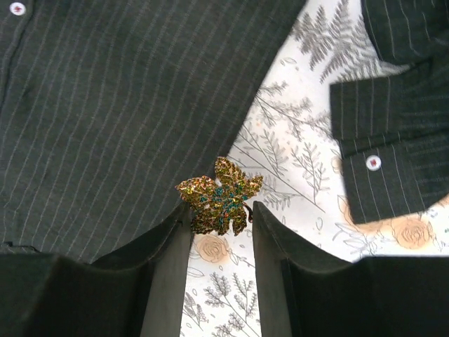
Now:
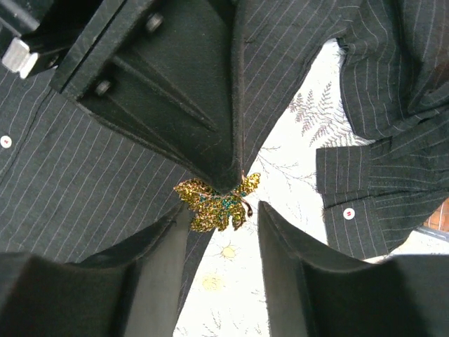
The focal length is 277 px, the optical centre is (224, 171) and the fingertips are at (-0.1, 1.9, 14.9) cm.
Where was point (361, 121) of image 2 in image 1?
[389, 41]
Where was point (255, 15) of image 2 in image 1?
out of view
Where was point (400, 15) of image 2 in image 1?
out of view
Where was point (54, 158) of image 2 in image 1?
[35, 119]
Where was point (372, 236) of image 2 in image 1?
[404, 189]
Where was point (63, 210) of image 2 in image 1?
[52, 175]
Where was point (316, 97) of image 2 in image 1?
[328, 16]
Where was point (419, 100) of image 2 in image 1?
out of view
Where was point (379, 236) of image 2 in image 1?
[414, 189]
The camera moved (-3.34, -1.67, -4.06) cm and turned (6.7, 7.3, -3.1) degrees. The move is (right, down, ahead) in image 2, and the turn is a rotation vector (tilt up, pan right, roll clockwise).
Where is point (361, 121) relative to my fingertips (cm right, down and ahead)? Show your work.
In image 1: (389, 41)
Lens distortion: small
With the camera's turn undone = (389, 41) rotated by (-6.7, -7.3, 3.1) degrees = (344, 92)
Disparity in y = 92 - 121 = -29 px
Pixels from centre = 92 - 171 = -79 px
Depth = (focal length * move down - pixels from centre * move ahead) / disparity = (277 * (-1.67) - (-79) * (-4.06)) / (-29) = (-462.59 - 320.74) / (-29) = -783.33 / (-29) = 27.0 cm
Right of the camera = (x - centre x) * depth / focal length = (361 - 224) * 27.0 / 277 = 13.4 cm
Down from the camera = (y - centre y) * depth / focal length = (121 - 171) * 27.0 / 277 = -4.9 cm
Offset = (right, down, depth) - fingertips = (13.4, -4.9, 27.0) - (-0.1, 1.9, 14.9) = (13.5, -6.8, 12.1) cm
Between the fingers? no
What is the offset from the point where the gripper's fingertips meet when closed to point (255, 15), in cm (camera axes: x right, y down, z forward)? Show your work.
In image 1: out of view, so can't triangulate
Depth ~ 26.7 cm
Right of the camera ~ 3.0 cm
Down from the camera ~ -15.2 cm
Offset = (right, down, depth) - fingertips = (3.0, -15.2, 26.7) - (-0.1, 1.9, 14.9) = (3.1, -17.1, 11.8) cm
Between the fingers? no
